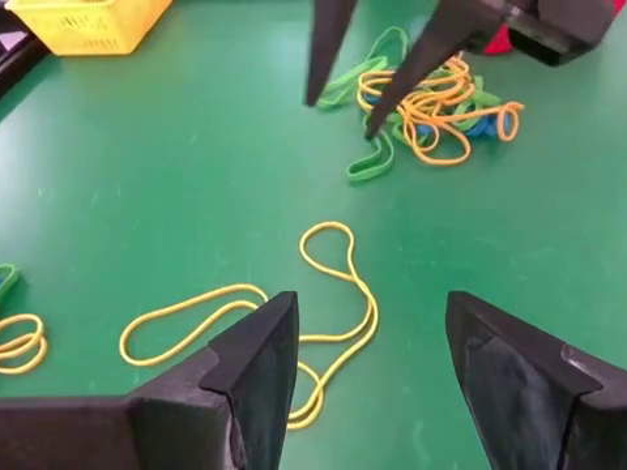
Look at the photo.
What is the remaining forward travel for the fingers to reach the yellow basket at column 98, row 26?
About 35.7 centimetres.
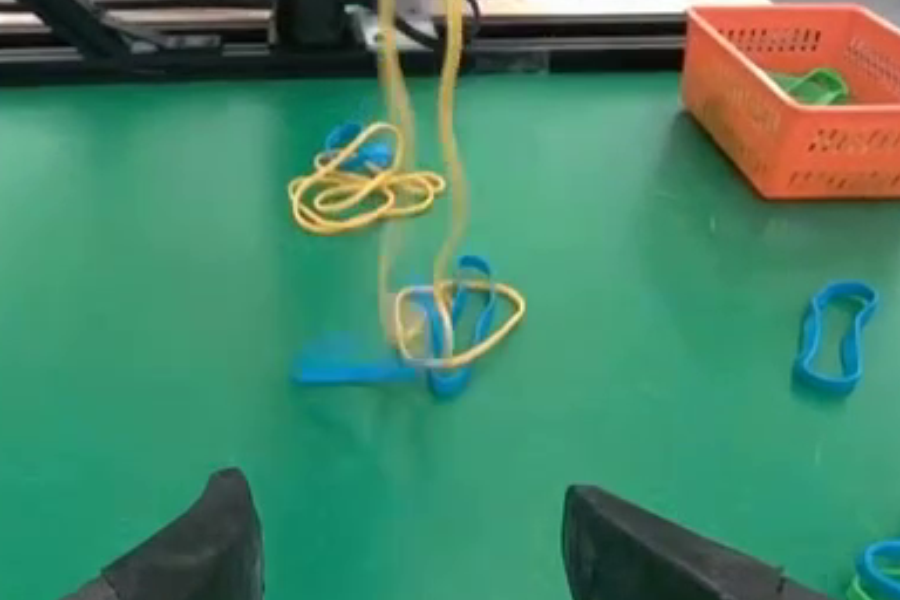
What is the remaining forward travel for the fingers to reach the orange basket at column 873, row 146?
About 29.7 centimetres.
